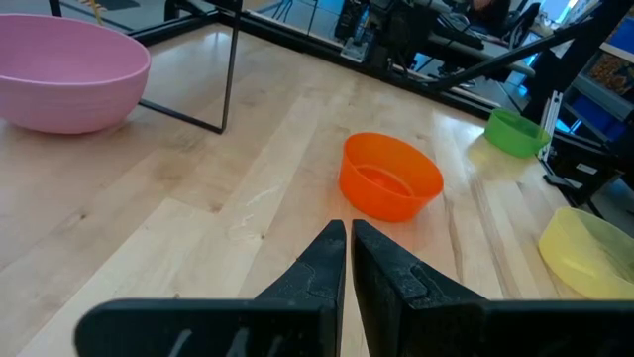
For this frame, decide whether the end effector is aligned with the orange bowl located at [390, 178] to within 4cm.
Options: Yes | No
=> No
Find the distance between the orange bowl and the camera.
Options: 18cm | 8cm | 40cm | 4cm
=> 40cm
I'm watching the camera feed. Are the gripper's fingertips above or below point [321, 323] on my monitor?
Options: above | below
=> above
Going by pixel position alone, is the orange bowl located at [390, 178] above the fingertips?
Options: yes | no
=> yes
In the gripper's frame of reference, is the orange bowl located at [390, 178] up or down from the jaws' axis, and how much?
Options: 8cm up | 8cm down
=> 8cm down
